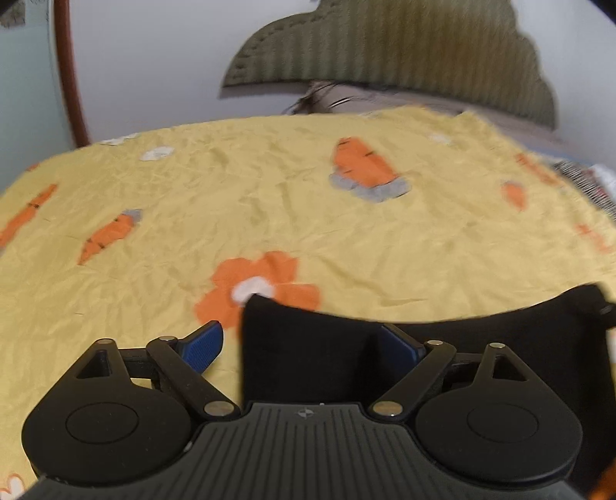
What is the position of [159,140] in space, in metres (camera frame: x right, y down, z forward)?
(-0.293, -0.237, 0.489)

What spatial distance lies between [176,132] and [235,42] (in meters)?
0.792

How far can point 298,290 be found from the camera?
0.723 ft

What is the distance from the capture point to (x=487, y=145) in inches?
21.52

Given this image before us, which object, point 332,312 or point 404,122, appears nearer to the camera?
point 332,312

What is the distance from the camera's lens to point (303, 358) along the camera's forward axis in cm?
15.4

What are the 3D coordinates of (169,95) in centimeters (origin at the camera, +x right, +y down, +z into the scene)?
(-62.6, -74.6, 105.7)

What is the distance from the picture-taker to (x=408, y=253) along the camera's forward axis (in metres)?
0.256

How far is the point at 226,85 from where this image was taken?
41.77 inches

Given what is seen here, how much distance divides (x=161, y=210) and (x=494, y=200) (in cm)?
43.9

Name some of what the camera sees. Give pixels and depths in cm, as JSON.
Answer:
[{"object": "black pants", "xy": [321, 354], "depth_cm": 15.2}, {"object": "yellow bedsheet", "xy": [270, 215], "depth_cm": 29.2}]

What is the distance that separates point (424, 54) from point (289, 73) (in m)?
0.653

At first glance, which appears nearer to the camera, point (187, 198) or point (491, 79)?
point (187, 198)

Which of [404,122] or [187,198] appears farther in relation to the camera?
[404,122]

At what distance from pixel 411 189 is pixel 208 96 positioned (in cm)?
114.5

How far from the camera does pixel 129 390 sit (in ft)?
0.197

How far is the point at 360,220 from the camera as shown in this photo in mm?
289

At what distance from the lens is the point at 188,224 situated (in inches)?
11.07
